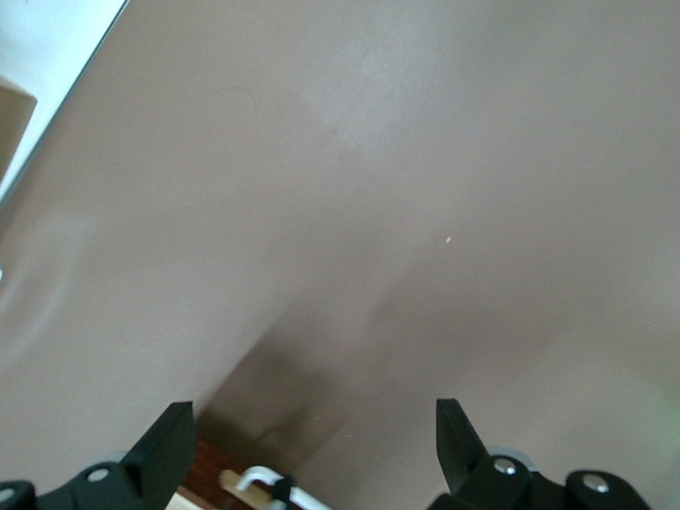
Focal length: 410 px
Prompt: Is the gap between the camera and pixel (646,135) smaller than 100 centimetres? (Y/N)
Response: Y

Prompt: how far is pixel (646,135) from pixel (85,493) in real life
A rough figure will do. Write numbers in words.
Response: sixty-five centimetres

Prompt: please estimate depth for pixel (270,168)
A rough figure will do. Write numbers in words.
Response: fifty-two centimetres

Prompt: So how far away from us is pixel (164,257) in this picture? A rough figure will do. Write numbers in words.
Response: fifty-four centimetres

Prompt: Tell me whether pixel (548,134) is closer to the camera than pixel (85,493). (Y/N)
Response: N

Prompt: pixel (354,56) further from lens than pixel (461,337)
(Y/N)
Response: N

